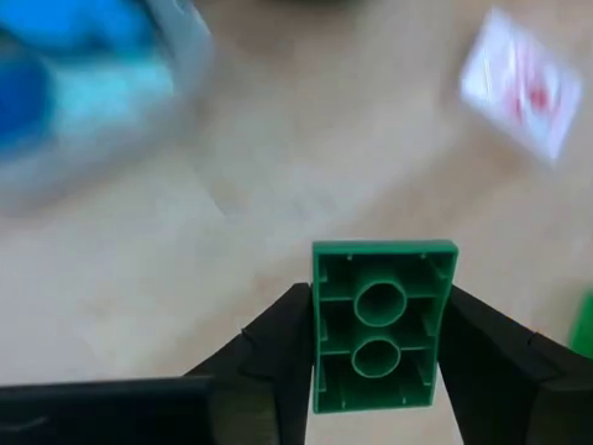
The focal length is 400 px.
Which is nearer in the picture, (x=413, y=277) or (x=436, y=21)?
(x=413, y=277)

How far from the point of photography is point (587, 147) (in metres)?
0.293

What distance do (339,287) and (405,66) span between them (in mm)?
222

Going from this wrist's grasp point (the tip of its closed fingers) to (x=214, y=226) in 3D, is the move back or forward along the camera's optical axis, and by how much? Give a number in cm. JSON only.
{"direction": "forward", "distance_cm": 12.6}

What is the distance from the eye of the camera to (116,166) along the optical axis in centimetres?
22.5

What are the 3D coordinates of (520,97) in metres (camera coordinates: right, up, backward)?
(0.155, 0.087, -0.262)

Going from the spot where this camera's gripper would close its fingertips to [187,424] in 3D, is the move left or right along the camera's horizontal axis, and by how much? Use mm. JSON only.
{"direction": "left", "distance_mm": 31}

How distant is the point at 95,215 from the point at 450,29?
0.845 ft

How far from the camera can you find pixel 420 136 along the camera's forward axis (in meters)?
0.264

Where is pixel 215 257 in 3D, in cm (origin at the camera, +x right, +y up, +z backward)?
(-4.5, -2.0, -23.2)

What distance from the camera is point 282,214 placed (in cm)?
24.2

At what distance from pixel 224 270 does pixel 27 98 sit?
0.126m

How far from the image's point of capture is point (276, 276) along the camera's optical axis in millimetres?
239

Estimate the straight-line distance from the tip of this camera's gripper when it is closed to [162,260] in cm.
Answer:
15.2

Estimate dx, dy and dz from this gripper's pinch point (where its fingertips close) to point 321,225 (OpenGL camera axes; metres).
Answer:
(-0.005, 0.018, -0.138)

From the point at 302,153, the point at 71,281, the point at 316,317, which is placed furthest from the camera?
the point at 302,153

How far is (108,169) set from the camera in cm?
22.4

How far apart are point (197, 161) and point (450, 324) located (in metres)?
0.183

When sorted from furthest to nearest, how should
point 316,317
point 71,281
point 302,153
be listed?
point 302,153 > point 71,281 > point 316,317

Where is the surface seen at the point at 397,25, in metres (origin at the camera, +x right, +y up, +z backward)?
(0.068, 0.133, -0.265)

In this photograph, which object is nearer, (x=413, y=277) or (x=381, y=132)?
(x=413, y=277)

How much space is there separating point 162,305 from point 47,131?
0.103 m

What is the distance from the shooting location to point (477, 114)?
26.9 cm

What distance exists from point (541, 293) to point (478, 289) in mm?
56

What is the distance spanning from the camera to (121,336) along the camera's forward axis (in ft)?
0.723

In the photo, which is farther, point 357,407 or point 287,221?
point 287,221

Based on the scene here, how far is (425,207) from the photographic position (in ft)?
0.858
